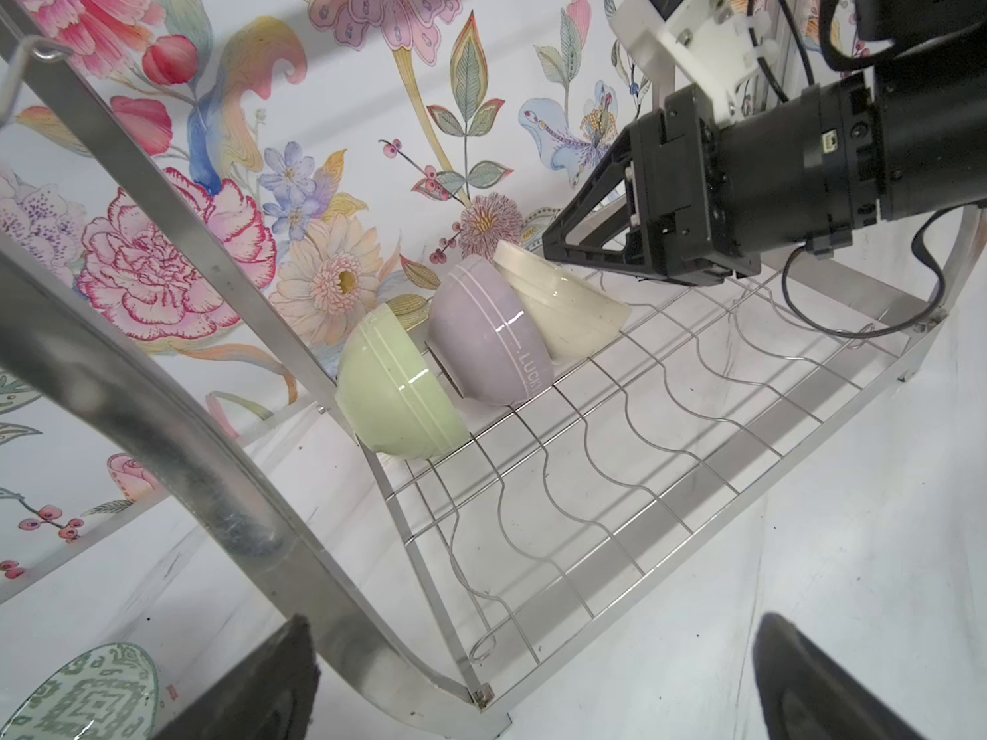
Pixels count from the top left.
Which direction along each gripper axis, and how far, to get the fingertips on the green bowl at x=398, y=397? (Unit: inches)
left: 3.4in, down: 1.9in and forward: 7.7in
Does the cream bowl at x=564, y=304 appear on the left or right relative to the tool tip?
right
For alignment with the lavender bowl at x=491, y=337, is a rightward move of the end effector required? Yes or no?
no
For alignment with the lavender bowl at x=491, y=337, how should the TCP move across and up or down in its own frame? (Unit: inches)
left: 1.1in and down: 0.8in
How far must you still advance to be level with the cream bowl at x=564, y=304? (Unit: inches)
around 10.2in
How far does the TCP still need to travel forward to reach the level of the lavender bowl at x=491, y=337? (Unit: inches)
around 8.8in
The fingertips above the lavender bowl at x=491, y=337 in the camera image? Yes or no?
no
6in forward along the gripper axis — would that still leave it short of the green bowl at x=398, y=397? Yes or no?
yes
